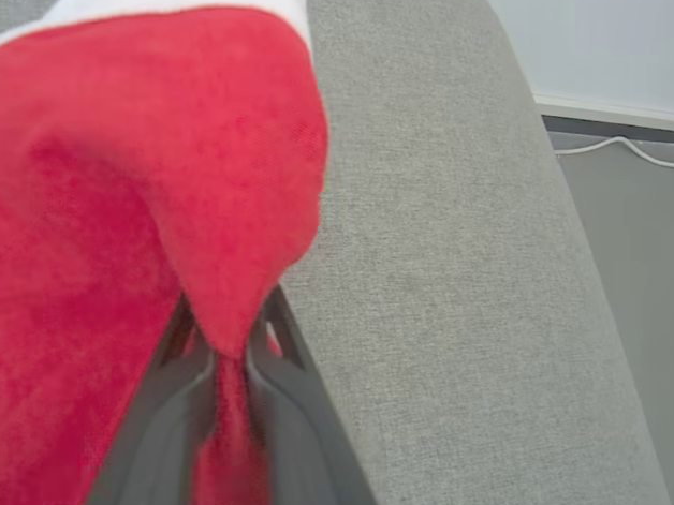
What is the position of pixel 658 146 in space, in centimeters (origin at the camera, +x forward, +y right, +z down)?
(87.8, 48.6, -16.4)

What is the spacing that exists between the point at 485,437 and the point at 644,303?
61.6 cm

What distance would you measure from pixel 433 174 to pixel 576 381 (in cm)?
12.5

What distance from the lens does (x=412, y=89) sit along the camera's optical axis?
304 millimetres

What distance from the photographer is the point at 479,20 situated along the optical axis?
372mm

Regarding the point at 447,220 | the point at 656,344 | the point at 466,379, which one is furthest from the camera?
the point at 656,344

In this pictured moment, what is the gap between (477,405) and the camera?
0.246 m

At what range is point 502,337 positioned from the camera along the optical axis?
0.270 metres

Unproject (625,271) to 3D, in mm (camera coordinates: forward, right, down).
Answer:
(770, 379, 24)

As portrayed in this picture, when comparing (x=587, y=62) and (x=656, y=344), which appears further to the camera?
(x=656, y=344)

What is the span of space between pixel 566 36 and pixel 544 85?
0.082 m

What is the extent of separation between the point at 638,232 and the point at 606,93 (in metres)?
0.201

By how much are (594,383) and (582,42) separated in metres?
0.486

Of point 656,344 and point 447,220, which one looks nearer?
point 447,220

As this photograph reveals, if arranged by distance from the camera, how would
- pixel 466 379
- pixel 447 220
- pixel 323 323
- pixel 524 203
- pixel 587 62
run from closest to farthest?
pixel 323 323
pixel 466 379
pixel 447 220
pixel 524 203
pixel 587 62

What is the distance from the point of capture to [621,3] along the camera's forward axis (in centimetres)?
59.1

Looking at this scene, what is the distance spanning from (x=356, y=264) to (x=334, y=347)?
40 mm

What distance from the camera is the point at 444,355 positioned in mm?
246

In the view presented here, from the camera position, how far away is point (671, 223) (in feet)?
2.731

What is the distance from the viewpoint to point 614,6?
59.2 cm

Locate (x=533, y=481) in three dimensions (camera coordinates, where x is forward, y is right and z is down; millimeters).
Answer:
(249, 85, 100)

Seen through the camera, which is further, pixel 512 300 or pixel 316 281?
pixel 512 300

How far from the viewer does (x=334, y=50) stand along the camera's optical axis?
0.941 ft
